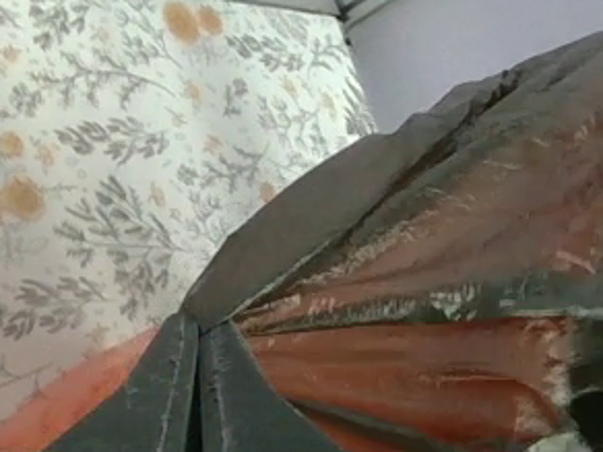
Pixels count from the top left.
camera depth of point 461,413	17 centimeters.
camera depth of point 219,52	78 centimeters.
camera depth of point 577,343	20 centimeters.
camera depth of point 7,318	52 centimeters.
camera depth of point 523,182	21 centimeters.
